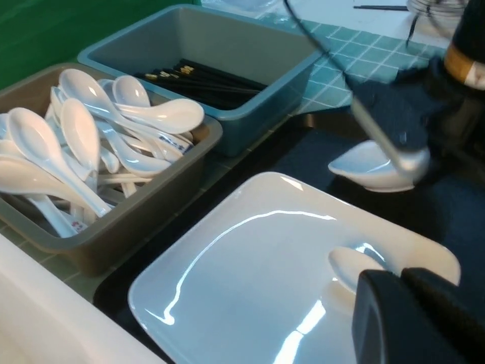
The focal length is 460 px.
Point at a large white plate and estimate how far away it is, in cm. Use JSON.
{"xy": [253, 273], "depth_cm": 44.3}
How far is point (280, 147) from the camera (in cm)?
59.5
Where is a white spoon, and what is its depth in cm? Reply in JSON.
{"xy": [351, 262], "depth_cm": 43.6}
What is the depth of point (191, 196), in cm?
52.8
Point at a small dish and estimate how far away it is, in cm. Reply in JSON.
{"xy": [362, 169], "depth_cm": 47.5}
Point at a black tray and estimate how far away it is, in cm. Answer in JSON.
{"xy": [470, 222], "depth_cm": 47.3}
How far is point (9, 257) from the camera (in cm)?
30.6
